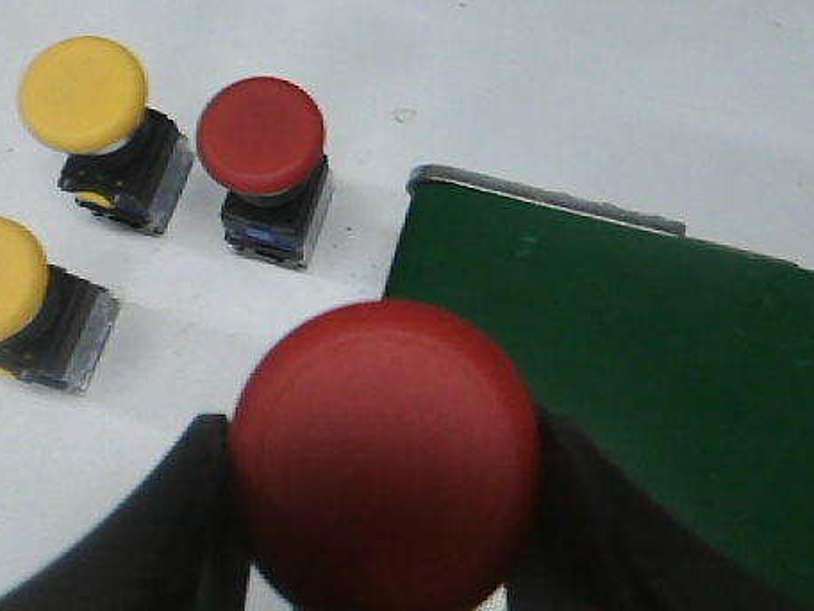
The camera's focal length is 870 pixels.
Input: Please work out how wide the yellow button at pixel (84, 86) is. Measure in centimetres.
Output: The width of the yellow button at pixel (84, 86) is 3.8 cm.
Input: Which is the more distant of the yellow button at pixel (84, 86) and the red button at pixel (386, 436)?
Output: Of the two, the yellow button at pixel (84, 86) and the red button at pixel (386, 436), the farther is the yellow button.
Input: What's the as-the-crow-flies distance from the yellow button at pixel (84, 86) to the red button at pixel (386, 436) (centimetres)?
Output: The vector from the yellow button at pixel (84, 86) to the red button at pixel (386, 436) has a length of 20.2 cm.
